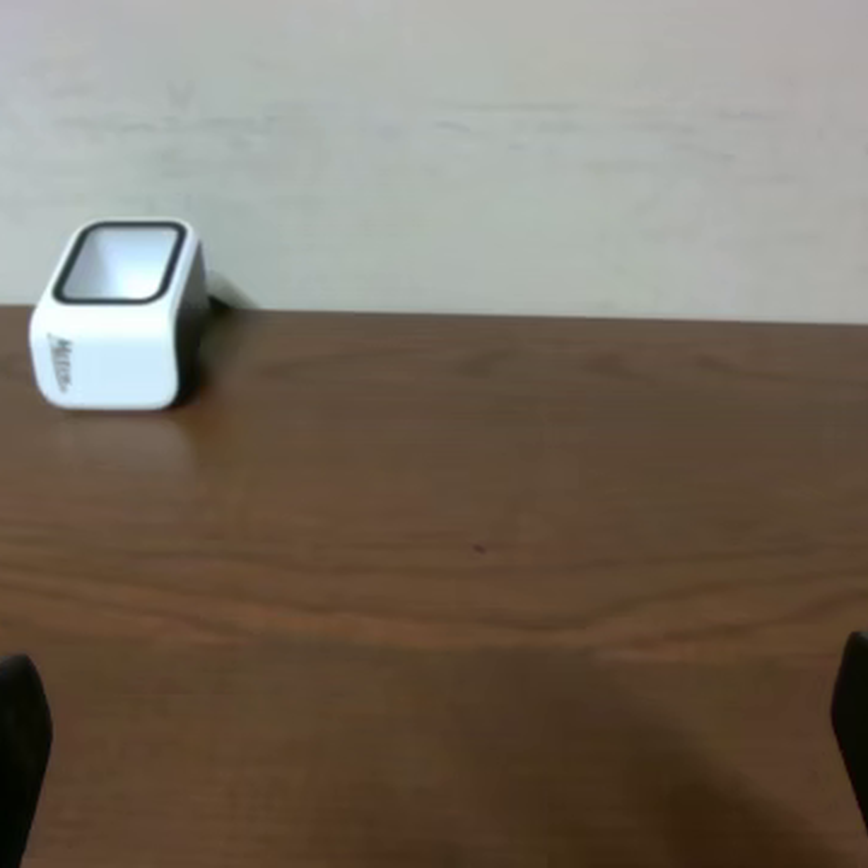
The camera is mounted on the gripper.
the small white box-shaped barcode scanner span across (metres) ... 0.100
the small white box-shaped barcode scanner camera distance (metres) ... 0.461
